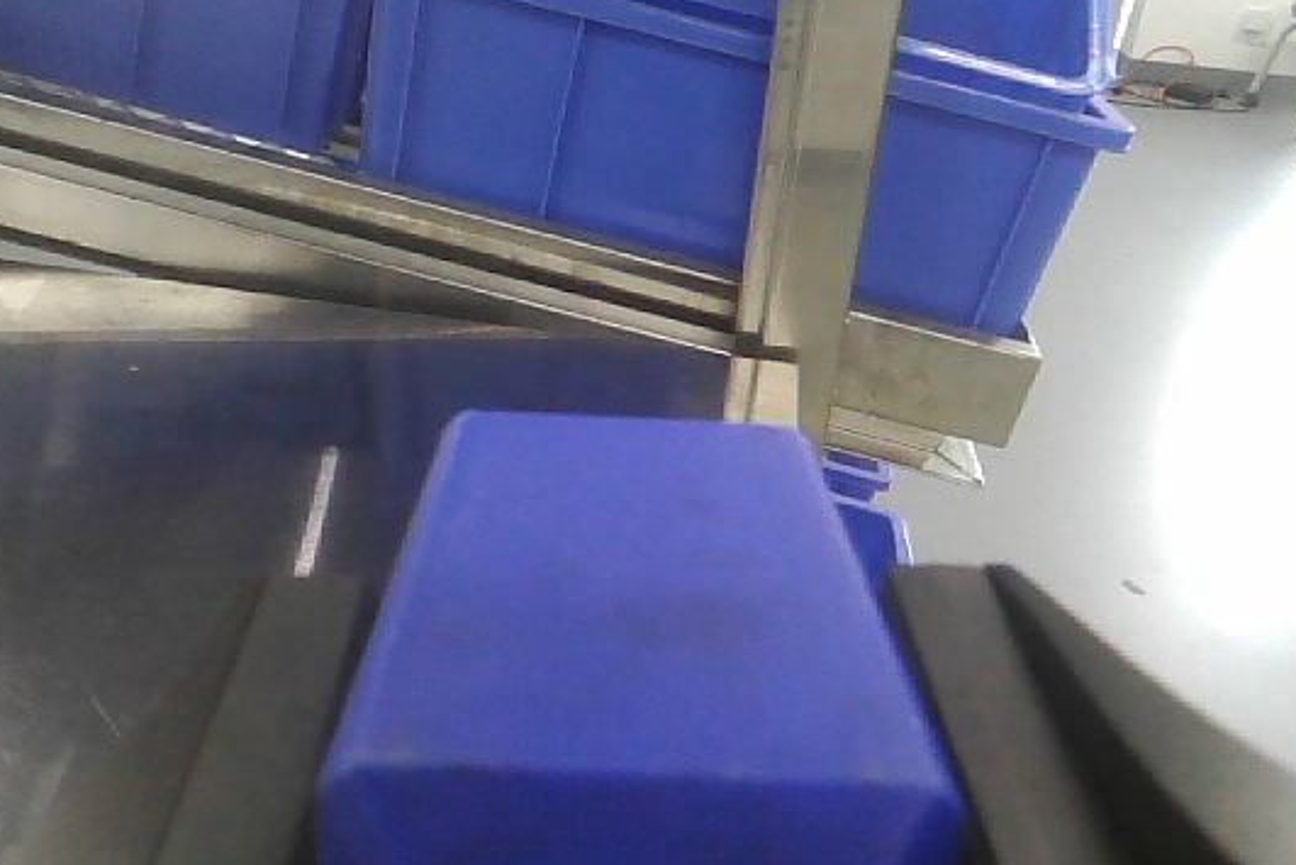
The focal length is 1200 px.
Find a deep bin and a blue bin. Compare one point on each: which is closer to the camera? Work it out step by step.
Deep bin: at (573, 105), depth ≈ 75.8 cm
Blue bin: at (639, 722), depth ≈ 8.0 cm
Comparison: 8.0 < 75.8
Answer: blue bin
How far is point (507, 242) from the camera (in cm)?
77.0
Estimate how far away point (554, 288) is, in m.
0.773
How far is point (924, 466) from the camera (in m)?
0.785
